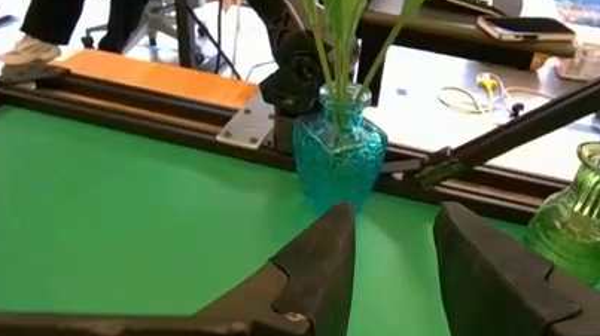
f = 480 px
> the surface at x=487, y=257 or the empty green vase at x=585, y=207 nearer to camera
Should be the surface at x=487, y=257.
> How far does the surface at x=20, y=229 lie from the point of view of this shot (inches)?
I'd say 17.8 in.
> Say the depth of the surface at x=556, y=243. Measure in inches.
I'd estimate 15.2 in.
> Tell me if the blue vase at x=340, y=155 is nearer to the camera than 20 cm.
no
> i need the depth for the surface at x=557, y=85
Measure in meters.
About 2.764 m from the camera.
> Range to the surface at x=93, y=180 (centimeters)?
It's about 51.1 cm away.
